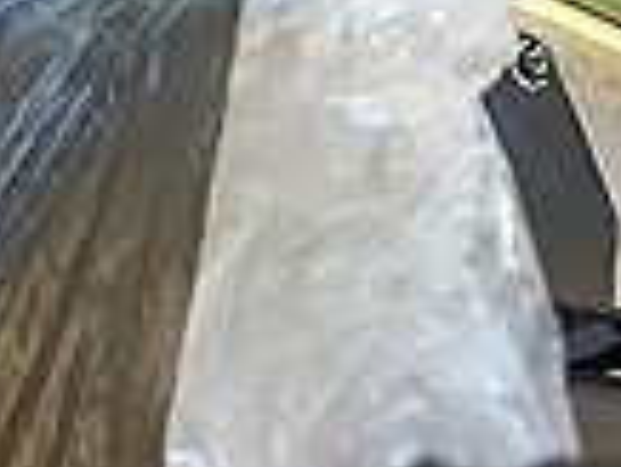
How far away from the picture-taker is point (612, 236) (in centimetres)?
61.6

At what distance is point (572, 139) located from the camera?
0.618 meters

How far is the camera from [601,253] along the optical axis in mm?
598

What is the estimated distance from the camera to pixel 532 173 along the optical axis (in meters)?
0.594

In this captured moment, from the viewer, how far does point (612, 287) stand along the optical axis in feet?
1.951

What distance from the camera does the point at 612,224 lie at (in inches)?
24.37

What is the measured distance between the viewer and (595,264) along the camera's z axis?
0.589 metres

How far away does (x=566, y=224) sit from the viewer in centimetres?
58.7

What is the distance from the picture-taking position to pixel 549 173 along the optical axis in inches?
23.60
